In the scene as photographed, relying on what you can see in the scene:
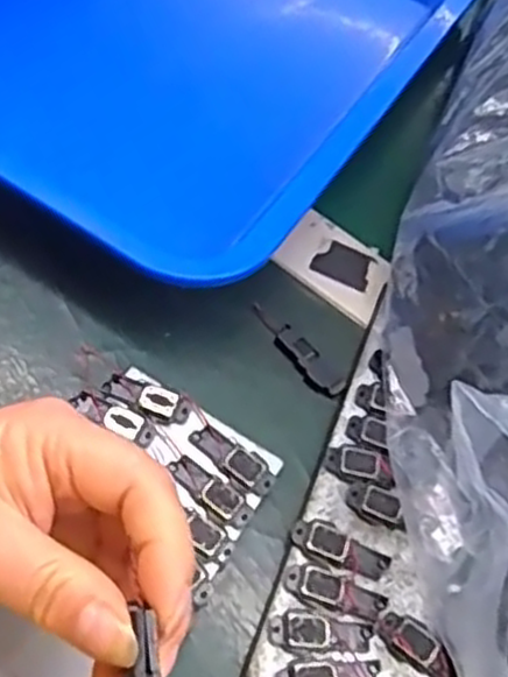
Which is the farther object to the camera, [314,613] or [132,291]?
[132,291]

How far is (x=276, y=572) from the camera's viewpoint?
336 mm

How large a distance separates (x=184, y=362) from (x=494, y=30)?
235 mm

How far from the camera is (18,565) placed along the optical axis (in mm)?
215

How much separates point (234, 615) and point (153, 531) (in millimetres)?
125

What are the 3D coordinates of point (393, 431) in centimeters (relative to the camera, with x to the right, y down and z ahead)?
(5.8, 4.1, 36.8)

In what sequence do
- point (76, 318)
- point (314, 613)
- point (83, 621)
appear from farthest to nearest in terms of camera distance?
point (76, 318) > point (314, 613) > point (83, 621)

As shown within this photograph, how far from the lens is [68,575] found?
0.215 m

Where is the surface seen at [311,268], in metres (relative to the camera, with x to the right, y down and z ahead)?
(0.026, -0.035, 0.421)

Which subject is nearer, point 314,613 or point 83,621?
point 83,621

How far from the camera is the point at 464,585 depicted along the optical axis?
0.343 m

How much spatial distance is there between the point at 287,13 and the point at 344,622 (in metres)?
0.358

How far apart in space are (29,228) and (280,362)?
0.141 m

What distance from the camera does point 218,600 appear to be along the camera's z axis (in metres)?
0.328

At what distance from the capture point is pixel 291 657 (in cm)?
31.7

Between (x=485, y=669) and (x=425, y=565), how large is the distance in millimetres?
44

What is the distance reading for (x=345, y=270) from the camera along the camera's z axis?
1.389 feet

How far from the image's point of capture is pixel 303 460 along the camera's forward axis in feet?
1.191

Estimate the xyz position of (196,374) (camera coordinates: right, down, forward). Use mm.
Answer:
(-28, 17, 379)

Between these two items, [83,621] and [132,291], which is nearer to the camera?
[83,621]

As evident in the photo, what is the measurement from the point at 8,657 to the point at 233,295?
7.72 inches

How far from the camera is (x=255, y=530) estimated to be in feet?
1.137

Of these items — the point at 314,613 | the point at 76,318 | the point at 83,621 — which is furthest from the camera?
the point at 76,318
